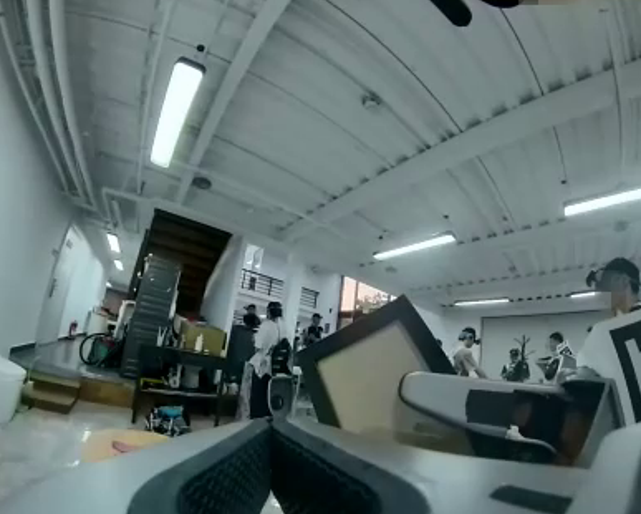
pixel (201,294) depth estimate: 15 feet
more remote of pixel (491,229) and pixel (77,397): pixel (491,229)
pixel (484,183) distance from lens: 8 feet
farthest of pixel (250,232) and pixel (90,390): pixel (250,232)
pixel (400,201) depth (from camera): 10 feet
